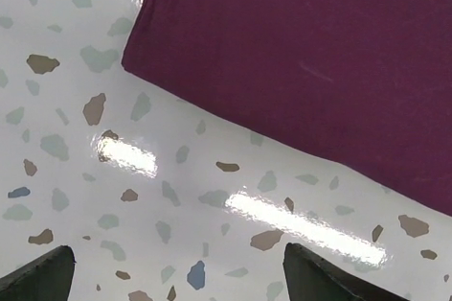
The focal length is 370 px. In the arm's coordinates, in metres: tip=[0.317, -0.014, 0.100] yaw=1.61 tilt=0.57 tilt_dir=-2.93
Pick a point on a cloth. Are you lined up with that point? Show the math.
Cloth: pixel (358, 60)
Spot straight below the gripper: (200, 188)
Error right in the image ~ 0.085 m
Error up in the image ~ 0.076 m
Image right, in the arm's axes = (cos(yaw), sin(yaw)) = (cos(1.61), sin(1.61)) = (-0.039, 0.999)
Image up, in the arm's axes = (-sin(yaw), cos(yaw)) = (-0.999, -0.039)
Move = error right * image right + error up * image up = 0.085 * (-0.039, 0.999) + 0.076 * (-0.999, -0.039) = (-0.079, 0.082) m
Goal = tip + move = (0.317, -0.014) + (-0.079, 0.082) = (0.238, 0.068) m
Length of the move = sqrt((-0.079)**2 + 0.082**2) = 0.114 m
Lined up (within 0.02 m)? 0.114 >= 0.02, so no
